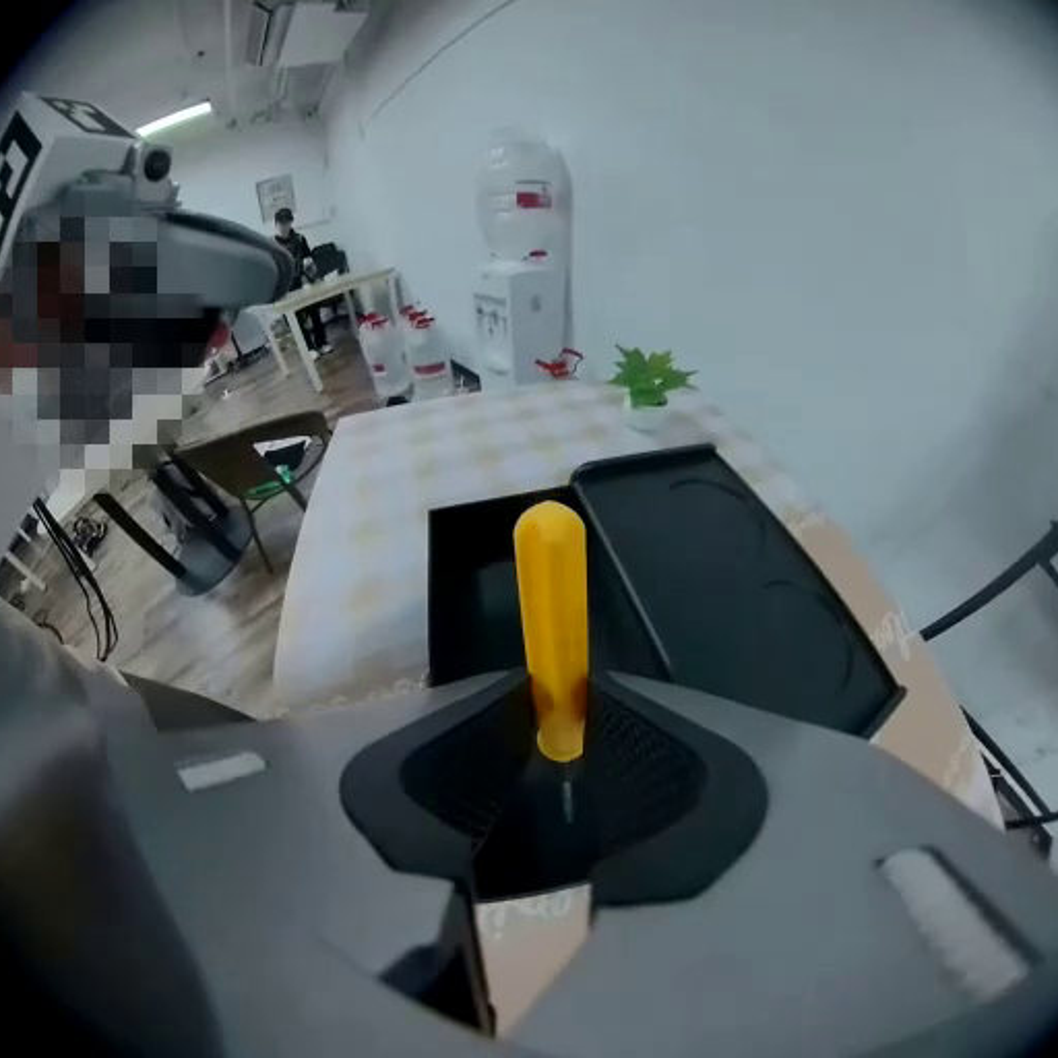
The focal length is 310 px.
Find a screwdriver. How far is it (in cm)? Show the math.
Pixel: (552, 618)
Edge pixels: (523, 634), (587, 632)
Size in pixels = sqrt((587 - 523)^2 + (634 - 632)^2) = 64 px
Physical size: about 2.1 cm
Depth = focal length * physical size / size in pixels = 310 * 2.1 / 64 = 10.2 cm
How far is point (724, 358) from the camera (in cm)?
82.4
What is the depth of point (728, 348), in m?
0.795
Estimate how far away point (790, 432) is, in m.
0.787
